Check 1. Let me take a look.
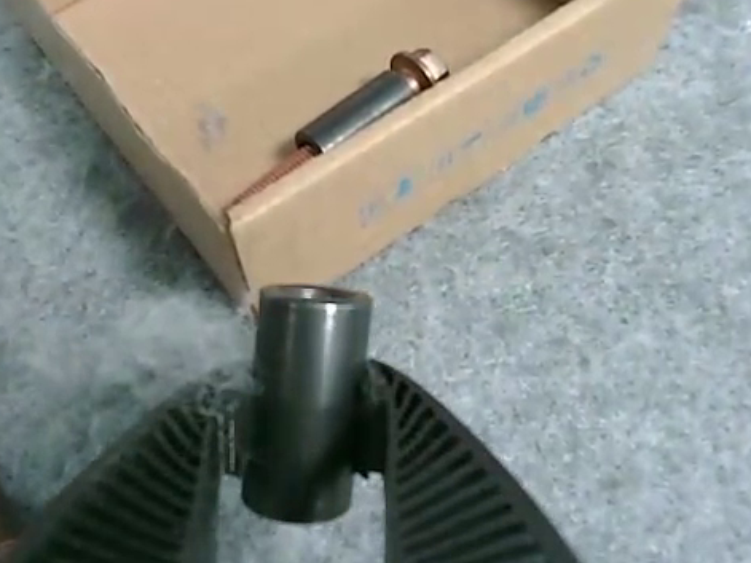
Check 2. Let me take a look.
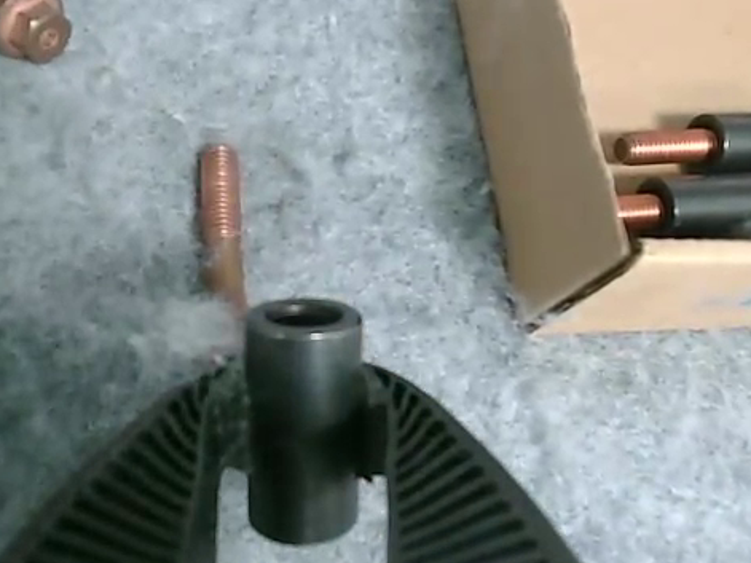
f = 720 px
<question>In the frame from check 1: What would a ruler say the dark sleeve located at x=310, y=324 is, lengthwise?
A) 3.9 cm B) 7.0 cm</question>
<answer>A)</answer>
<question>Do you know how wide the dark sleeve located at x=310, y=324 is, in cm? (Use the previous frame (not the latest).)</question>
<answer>1.7 cm</answer>
